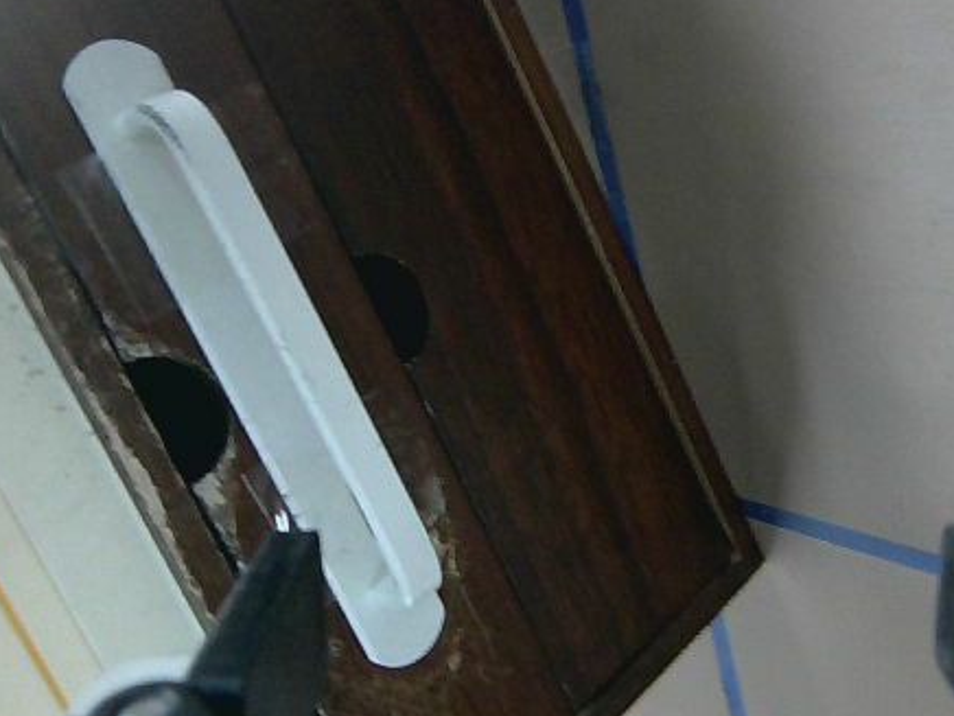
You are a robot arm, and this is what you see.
Where is the white bar handle located at (171,163) relative to my fingertips, in my own frame?
4.8 in to the left / 1.9 in up / 5.3 in forward

